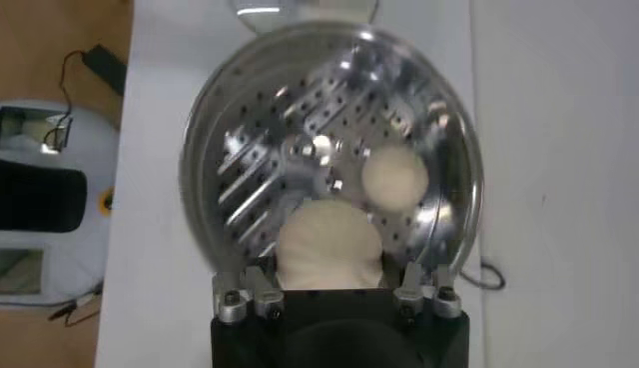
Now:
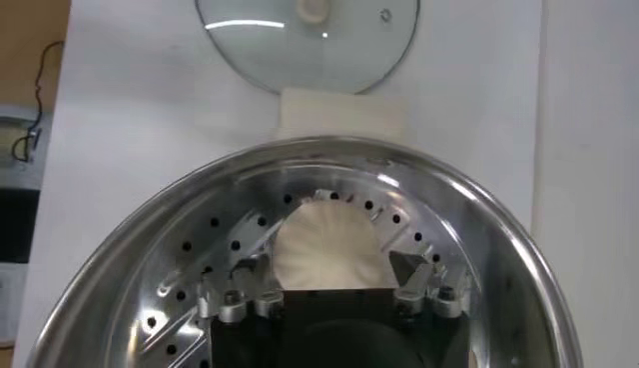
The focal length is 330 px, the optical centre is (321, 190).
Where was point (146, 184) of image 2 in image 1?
hidden
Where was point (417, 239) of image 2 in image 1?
[387, 106]
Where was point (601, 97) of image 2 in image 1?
[519, 42]
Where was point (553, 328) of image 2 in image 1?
[464, 125]
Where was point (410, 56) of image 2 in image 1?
[377, 18]
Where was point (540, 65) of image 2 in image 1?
[472, 21]
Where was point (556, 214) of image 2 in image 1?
[494, 125]
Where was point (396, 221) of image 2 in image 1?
[373, 95]
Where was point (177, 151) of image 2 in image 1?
hidden
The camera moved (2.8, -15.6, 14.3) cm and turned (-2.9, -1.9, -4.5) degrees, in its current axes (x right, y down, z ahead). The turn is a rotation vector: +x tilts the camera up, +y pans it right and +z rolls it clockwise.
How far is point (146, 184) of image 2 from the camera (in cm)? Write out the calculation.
Same point in image 1: hidden, so can't triangulate
Depth ≈ 36.6 cm
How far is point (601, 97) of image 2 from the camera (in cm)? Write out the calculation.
Same point in image 1: (519, 42)
Lens distortion: small
Corrected for the turn = (519, 42) rotated by (2.9, 1.9, 4.5) degrees = (551, 35)
Shift in y = 35 - 97 = -62 px
Pixels from centre = 35 - 190 = -155 px
Depth = (focal length * move down - pixels from centre * move ahead) / shift = (330 * (-15.6) - (-155) * 14.3) / (-62) = (-5148 - (-2216.5)) / (-62) = -2931.5 / (-62) = 47.3 cm
